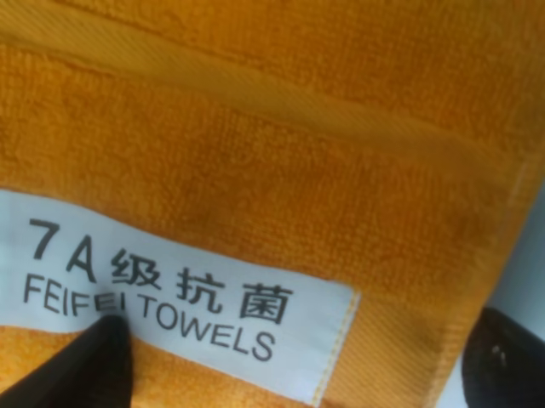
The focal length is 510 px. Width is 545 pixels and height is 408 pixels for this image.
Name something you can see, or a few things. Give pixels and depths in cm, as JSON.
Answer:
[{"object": "white label", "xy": [171, 307], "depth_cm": 10.3}]

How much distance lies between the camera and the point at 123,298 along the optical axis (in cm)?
10.4

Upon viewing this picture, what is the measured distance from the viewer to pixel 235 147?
0.104 metres

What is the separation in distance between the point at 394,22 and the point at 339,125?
22 millimetres

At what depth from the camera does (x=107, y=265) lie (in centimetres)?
10.4

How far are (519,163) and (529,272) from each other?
2.7 centimetres

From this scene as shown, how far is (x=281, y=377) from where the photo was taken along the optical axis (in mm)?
111

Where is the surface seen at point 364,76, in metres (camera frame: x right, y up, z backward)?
(0.017, 0.026, -0.102)

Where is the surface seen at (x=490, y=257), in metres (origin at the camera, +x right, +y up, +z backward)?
(0.044, -0.011, -0.108)

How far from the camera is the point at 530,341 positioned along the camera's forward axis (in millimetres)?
101

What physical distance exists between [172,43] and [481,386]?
9.7 centimetres

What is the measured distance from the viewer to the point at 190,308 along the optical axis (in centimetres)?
10.3

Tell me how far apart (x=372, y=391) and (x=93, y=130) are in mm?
80

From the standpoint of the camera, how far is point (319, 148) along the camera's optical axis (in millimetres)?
105

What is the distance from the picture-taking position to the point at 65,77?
0.104 metres
